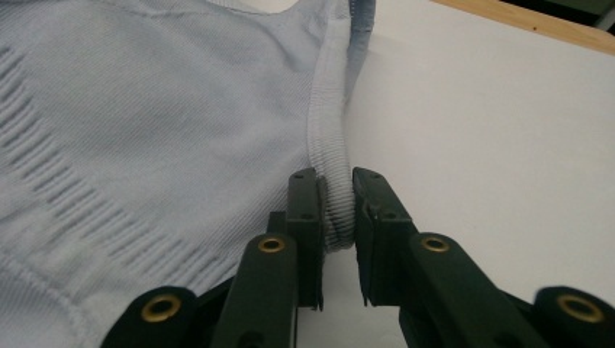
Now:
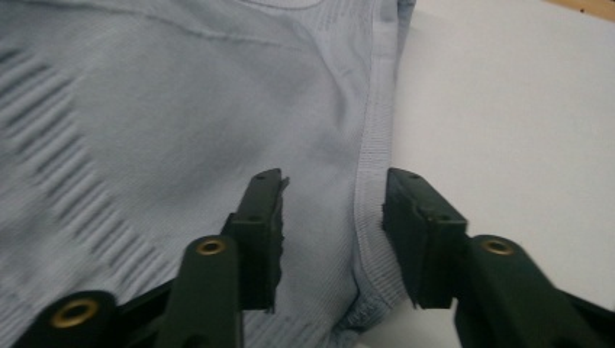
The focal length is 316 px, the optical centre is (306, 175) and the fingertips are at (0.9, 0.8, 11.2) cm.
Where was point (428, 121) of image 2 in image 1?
[389, 128]
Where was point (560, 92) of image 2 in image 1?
[511, 100]
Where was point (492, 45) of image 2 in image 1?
[448, 61]
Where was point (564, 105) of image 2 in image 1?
[515, 111]
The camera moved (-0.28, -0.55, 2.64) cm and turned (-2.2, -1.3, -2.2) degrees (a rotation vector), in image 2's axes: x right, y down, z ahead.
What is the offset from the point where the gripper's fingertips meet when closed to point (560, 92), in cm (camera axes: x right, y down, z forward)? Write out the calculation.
Same point in image 1: (511, 100)
Lens distortion: small
Without the rotation = (511, 100) rotated by (2.2, 1.3, 2.2) degrees = (526, 94)
Parallax in x = 526 − 560 = -34 px
Pixels from centre = 526 − 306 = 220 px
Depth = (focal length × move right − pixels from centre × move ahead) / parallax = (316 × (-0.28) − 220 × 2.64) / (-34) = (-88.48 − 580.8) / (-34) = -669.28 / (-34) = 19.7 cm
Right of the camera ≈ 16.1 cm
Down from the camera ≈ -5.3 cm
From the fingertips = (right, down, depth) − fingertips = (16.1, -5.3, 19.7) − (0.9, 0.8, 11.2) = (15.2, -6.1, 8.5) cm
Between the fingers? no
